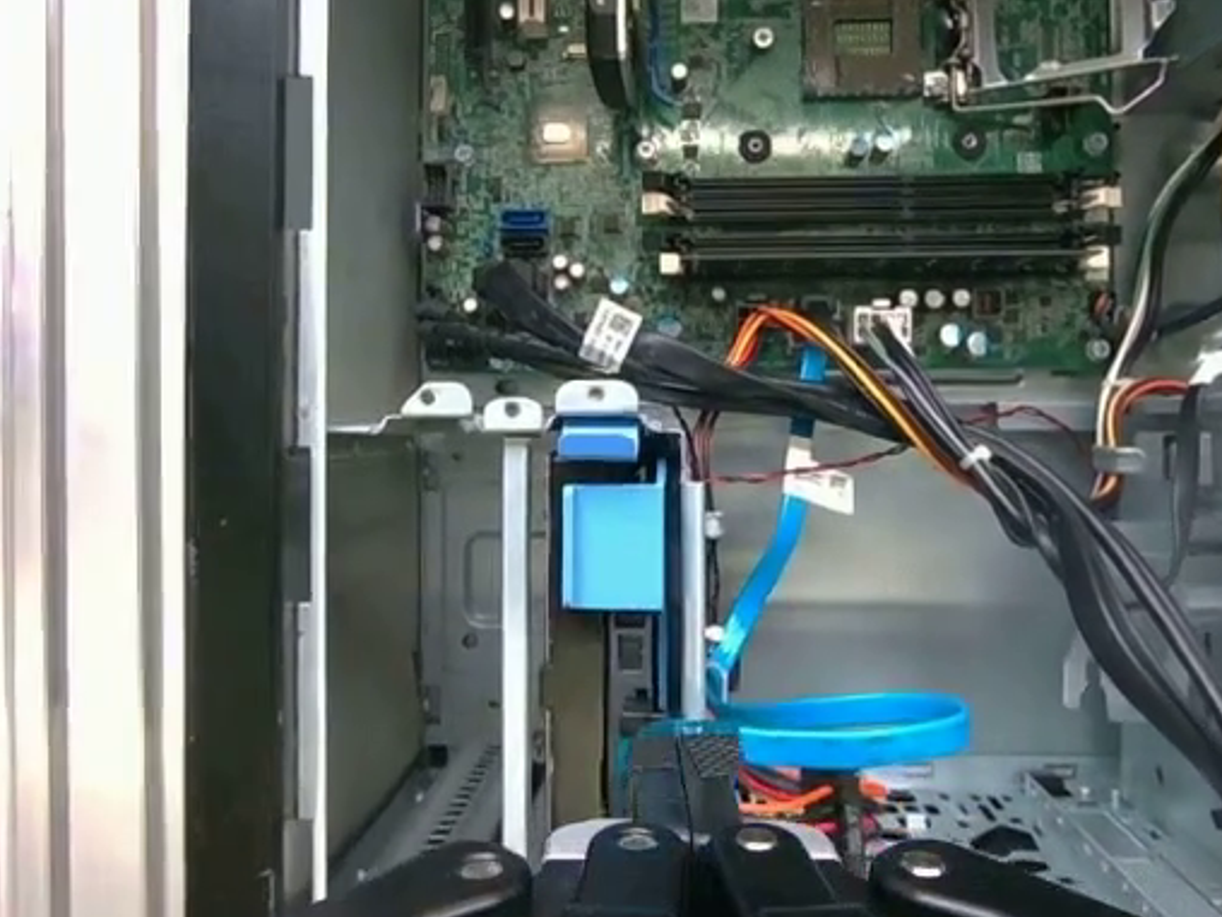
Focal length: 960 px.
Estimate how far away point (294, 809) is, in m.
0.193
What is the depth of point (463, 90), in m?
0.348
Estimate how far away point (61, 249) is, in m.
0.379
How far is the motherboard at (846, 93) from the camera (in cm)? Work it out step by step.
Physical size ≈ 23.5 cm
Endpoints: (424, 85), (1110, 99)
Size in pixels = √((1110 − 424)² + (99 − 85)²) = 686 px
Distance = focal length × physical size / size in pixels = 960 × 23.5 / 686 = 32.9 cm
